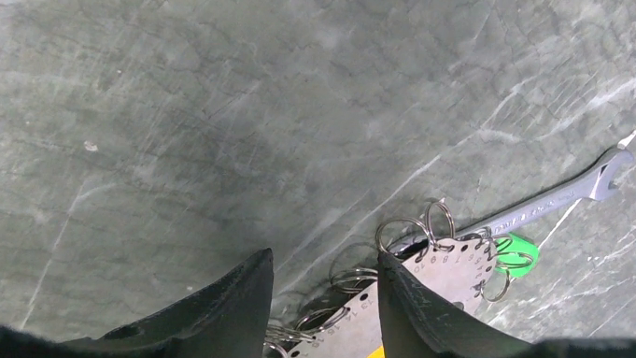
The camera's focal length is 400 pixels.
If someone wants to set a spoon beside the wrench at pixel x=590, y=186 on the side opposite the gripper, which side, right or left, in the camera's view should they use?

right

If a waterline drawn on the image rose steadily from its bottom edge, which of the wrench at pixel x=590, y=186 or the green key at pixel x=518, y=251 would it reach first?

the green key

